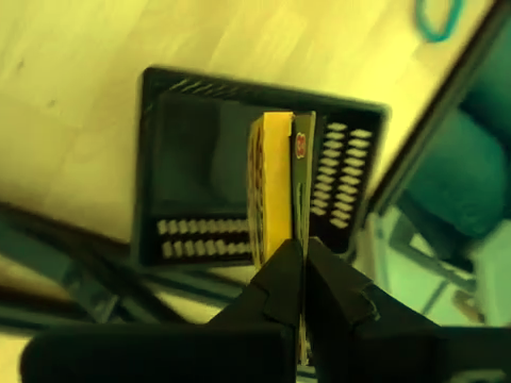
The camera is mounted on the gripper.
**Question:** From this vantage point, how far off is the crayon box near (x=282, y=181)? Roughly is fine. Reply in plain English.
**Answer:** From where the picture was taken, the crayon box near (x=282, y=181) is about 0.10 metres away.

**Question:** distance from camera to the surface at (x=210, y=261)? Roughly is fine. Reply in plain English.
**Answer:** The distance between the lens and the surface at (x=210, y=261) is 0.23 metres.

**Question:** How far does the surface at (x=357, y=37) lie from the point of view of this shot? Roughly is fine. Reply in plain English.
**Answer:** In camera coordinates, the surface at (x=357, y=37) has a depth of 0.26 metres.

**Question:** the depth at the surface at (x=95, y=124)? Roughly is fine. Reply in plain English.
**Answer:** The range from the camera to the surface at (x=95, y=124) is 0.21 metres.

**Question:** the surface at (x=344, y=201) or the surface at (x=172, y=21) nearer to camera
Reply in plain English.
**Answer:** Of the two, the surface at (x=344, y=201) and the surface at (x=172, y=21), the one nearest the camera is the surface at (x=172, y=21).

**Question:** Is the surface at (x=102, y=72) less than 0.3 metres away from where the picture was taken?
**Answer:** yes

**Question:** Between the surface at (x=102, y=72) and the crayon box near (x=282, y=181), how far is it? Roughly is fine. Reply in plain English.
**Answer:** Measured in 3D, the distance from the crayon box near (x=282, y=181) to the surface at (x=102, y=72) is 0.15 metres.

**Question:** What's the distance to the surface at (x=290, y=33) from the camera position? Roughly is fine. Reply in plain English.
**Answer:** From the viewpoint of this photo, the surface at (x=290, y=33) is 0.24 metres away.

